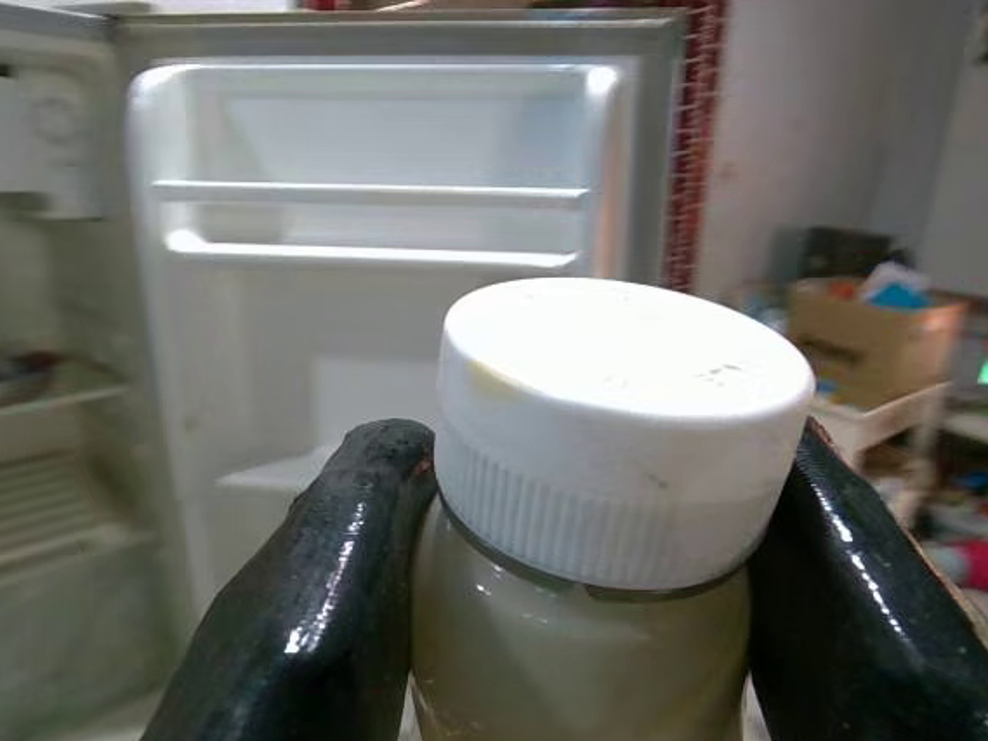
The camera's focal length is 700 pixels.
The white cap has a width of 3.4 cm.
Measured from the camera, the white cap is 5.7 cm away.
